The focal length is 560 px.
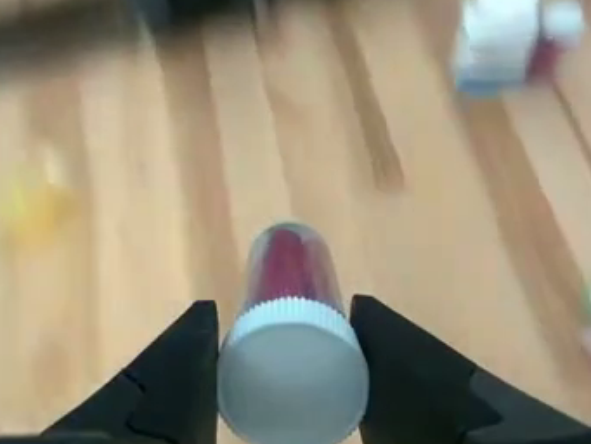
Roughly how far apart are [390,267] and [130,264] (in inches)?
7.53

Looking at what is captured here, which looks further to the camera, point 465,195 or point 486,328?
point 465,195

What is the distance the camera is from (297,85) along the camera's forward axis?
0.478 metres

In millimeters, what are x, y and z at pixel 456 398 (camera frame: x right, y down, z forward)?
(19, 21, 69)

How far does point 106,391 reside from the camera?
0.067 meters

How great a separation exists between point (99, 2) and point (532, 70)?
0.388 m

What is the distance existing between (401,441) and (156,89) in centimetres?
45.8

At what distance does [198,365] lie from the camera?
0.254 feet

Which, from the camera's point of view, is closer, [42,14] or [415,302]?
[415,302]

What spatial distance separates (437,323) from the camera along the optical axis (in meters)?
0.383

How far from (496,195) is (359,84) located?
0.141 meters

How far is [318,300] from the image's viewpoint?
0.309 feet

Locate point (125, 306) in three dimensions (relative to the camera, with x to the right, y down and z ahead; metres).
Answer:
(-0.126, 0.062, 0.402)

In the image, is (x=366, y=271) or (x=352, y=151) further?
(x=352, y=151)

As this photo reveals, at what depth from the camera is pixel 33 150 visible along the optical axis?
47.1 centimetres

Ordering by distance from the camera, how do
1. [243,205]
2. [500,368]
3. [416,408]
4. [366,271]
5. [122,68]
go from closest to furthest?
1. [416,408]
2. [500,368]
3. [366,271]
4. [243,205]
5. [122,68]

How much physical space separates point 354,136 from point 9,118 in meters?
0.311

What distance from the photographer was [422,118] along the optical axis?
0.454 metres

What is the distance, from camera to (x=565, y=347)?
0.371 meters

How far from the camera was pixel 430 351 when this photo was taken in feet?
0.275

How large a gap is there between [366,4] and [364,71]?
7.6cm

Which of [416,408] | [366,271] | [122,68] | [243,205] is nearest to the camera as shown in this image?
[416,408]

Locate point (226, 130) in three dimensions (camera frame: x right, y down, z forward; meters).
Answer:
(-0.059, -0.075, 0.463)
